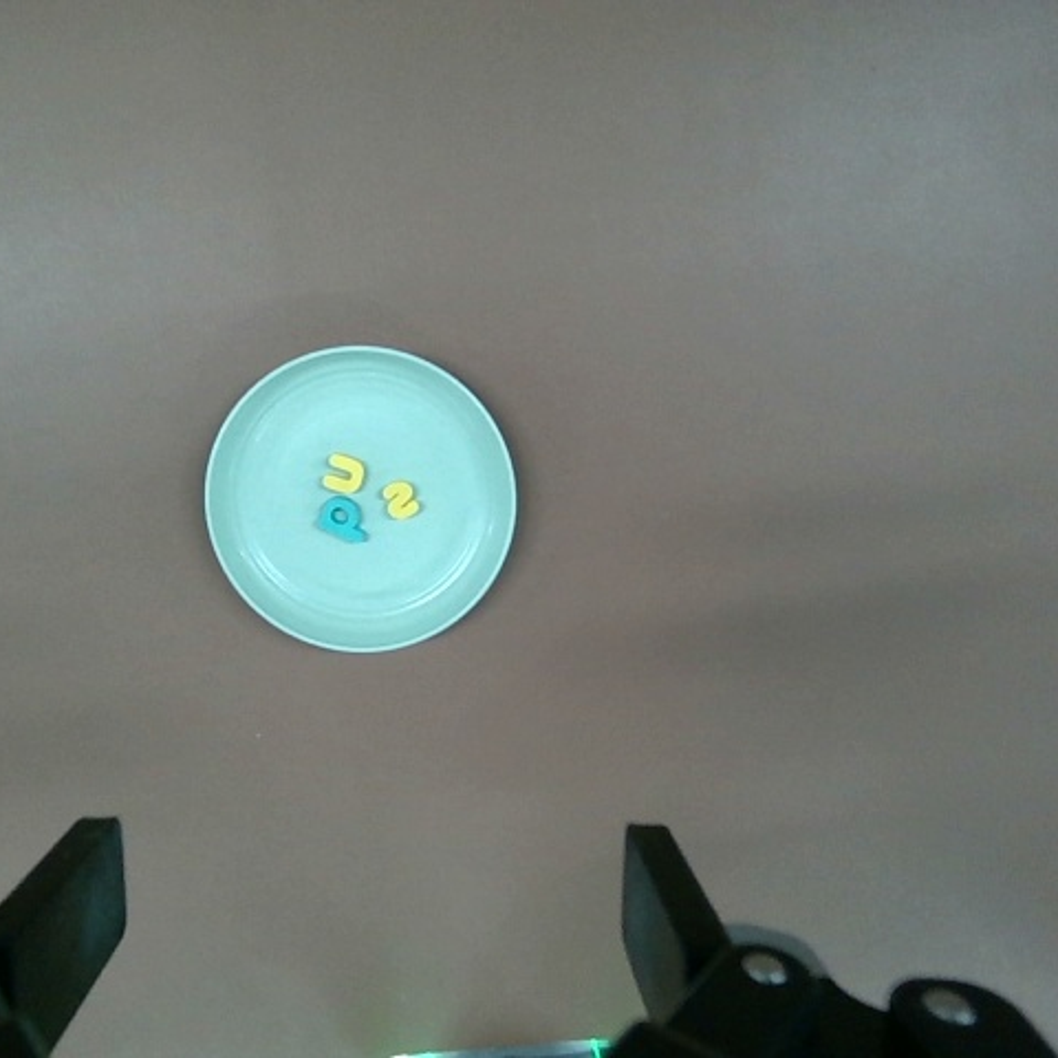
### What would you say the width of the blue plate is? Use a full sentence.
The blue plate measures 19.8 cm across.

